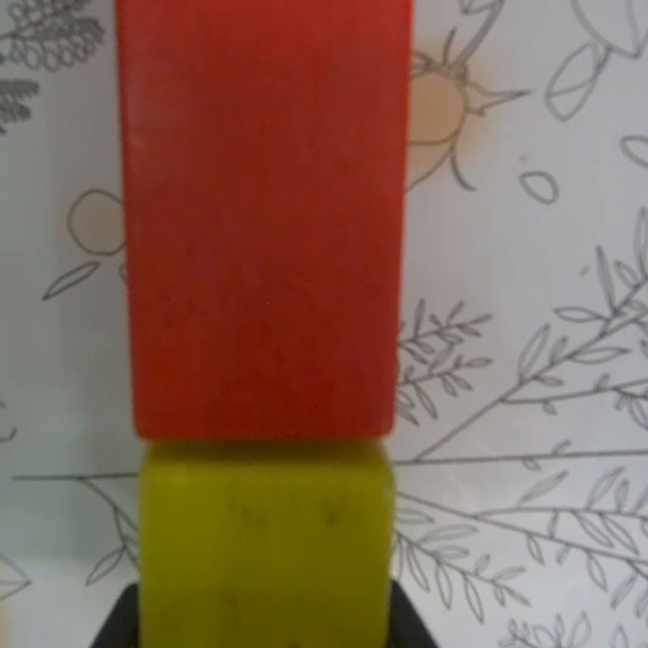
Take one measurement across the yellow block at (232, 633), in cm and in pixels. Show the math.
Physical size: about 2.8 cm
Edge pixels: (140, 633), (386, 633)
Apparent size = 386 - 140 = 246 px
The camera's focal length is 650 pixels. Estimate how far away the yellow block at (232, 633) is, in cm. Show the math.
Depth = focal length * physical size / apparent size = 650 * 2.8 / 246 = 7.4 cm
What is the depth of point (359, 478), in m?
0.07
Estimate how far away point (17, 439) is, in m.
0.10
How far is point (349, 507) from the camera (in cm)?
7.1
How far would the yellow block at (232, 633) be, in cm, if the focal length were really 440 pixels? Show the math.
Depth = focal length * physical size / apparent size = 440 * 2.8 / 246 = 5.0 cm
